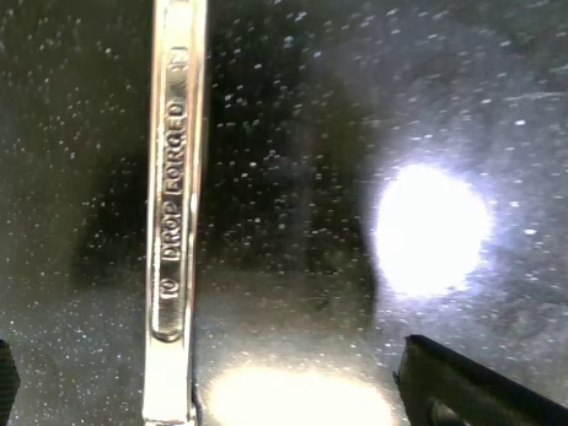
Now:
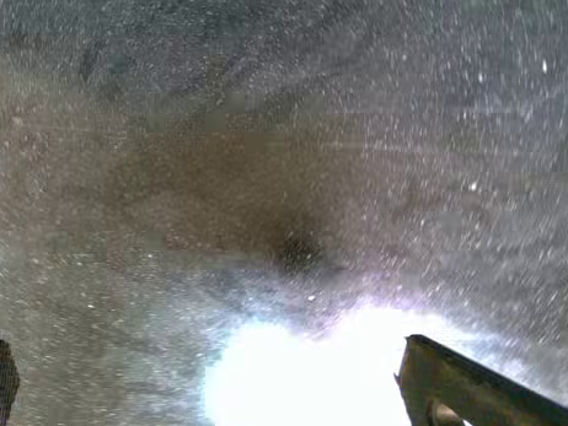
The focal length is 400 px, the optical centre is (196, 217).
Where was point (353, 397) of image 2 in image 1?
out of view
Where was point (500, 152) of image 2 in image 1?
out of view
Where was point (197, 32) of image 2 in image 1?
out of view
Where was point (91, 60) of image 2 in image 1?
out of view
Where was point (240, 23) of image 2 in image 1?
out of view
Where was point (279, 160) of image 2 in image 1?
out of view
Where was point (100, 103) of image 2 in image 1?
out of view
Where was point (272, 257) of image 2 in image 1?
out of view
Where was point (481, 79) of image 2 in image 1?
out of view
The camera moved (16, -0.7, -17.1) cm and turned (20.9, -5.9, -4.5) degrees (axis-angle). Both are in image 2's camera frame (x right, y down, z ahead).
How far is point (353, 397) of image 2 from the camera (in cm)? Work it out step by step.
In image 1: out of view, so can't triangulate
Depth by eye ≈ 21.9 cm
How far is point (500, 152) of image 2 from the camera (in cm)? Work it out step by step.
In image 1: out of view, so can't triangulate
Depth by eye ≈ 20.7 cm
